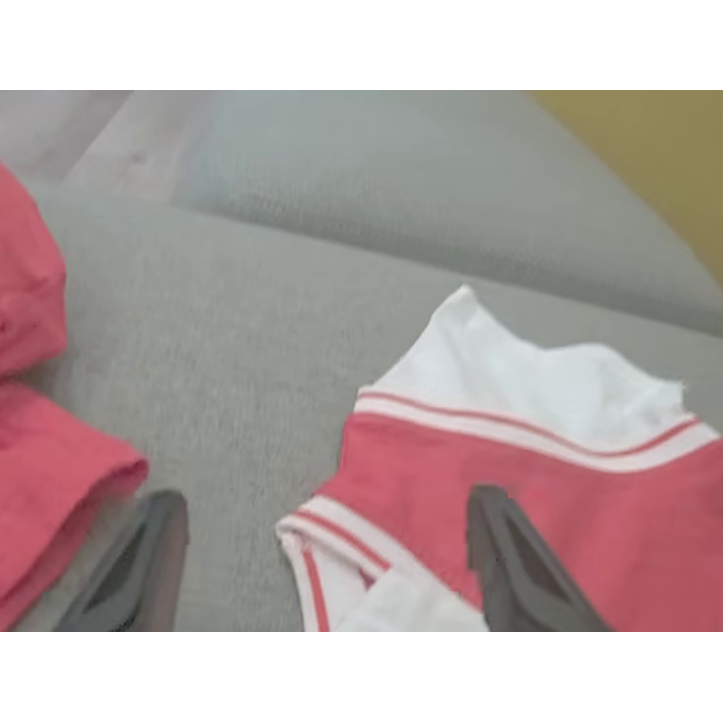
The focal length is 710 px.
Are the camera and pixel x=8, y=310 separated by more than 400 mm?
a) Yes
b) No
b) No

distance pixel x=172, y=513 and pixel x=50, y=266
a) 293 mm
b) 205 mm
b) 205 mm

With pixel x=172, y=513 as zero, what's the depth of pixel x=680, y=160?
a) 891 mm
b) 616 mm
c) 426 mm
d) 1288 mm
a) 891 mm

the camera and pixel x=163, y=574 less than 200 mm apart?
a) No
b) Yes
b) Yes

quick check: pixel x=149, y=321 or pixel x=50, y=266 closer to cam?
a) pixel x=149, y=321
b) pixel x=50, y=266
b) pixel x=50, y=266

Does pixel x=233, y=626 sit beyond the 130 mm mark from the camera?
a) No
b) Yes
b) Yes

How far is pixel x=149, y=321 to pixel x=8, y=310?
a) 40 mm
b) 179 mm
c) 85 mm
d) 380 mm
c) 85 mm

